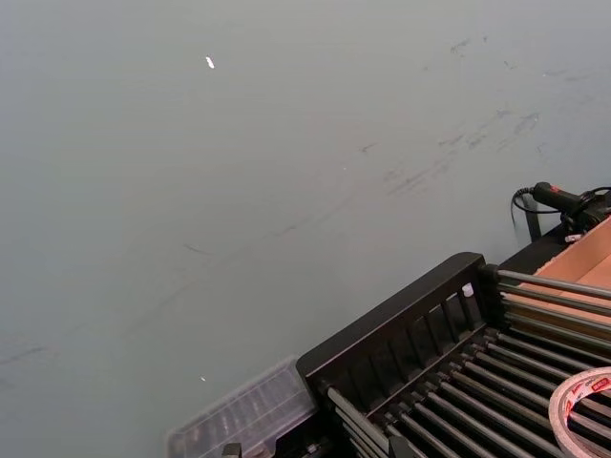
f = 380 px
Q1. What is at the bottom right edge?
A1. A roll of tape

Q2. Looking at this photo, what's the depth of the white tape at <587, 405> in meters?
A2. 0.285 meters

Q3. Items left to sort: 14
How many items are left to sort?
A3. 14 items

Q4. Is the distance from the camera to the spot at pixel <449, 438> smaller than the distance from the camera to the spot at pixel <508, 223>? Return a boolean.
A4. true

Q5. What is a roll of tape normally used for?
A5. Sticking or sealing things

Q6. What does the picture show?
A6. A black rack with metal-looking bars holds a roll of tape, with a clear plastic container, a cardboard-coloured box and a black corded device nearby, against a plain grey scuffed surface.

